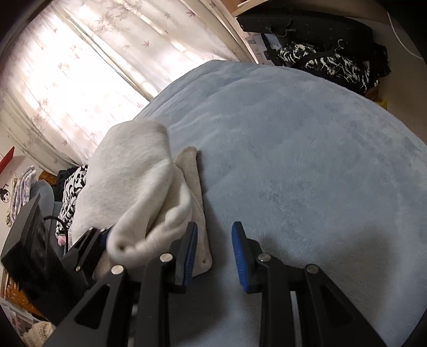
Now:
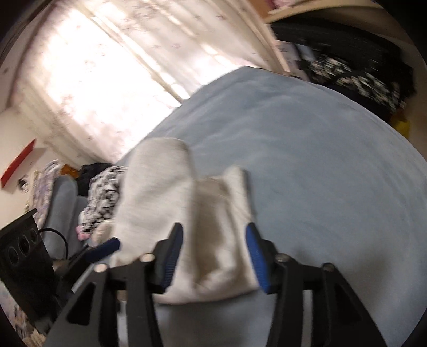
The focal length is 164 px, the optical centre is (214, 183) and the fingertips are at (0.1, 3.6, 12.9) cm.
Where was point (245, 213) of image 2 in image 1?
[195, 191]
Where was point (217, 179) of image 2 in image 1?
[174, 162]
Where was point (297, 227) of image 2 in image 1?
[250, 199]
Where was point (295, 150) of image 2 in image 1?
[249, 123]
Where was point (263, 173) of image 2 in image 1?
[215, 150]
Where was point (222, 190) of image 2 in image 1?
[181, 170]
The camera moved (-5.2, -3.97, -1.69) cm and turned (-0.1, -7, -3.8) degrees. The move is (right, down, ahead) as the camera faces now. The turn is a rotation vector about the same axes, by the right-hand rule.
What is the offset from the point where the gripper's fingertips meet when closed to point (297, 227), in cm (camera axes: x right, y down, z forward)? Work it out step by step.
Same point in image 1: (250, 199)
Lens distortion: too large to triangulate
Depth by eye ~ 20.6 cm
Right of the camera ~ 11.9 cm
Down from the camera ~ 6.3 cm
Offset = (right, down, depth) - fingertips = (11.9, 6.3, 20.6) - (0.1, 3.6, 12.9) = (11.8, 2.7, 7.7) cm
Between the fingers? no
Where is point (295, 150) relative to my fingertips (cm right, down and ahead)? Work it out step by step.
Same point in image 1: (249, 123)
Lens distortion: large, but it has little effect on this depth
With the camera's turn undone = (249, 123) rotated by (0.1, 7, 3.8) degrees = (275, 124)
Shift in y = 124 - 150 = -26 px
Pixels from centre = 124 - 183 = -59 px
Depth = (focal length * move down - pixels from centre * move ahead) / shift = (164 * (-3.97) - (-59) * (-1.69)) / (-26) = (-651.08 - 99.71) / (-26) = -750.79 / (-26) = 28.9 cm
Right of the camera ~ 15.8 cm
Down from the camera ~ -6.4 cm
Offset = (right, down, depth) - fingertips = (15.8, -6.4, 28.9) - (0.1, 3.6, 12.9) = (15.7, -10.0, 16.0) cm
Between the fingers? no
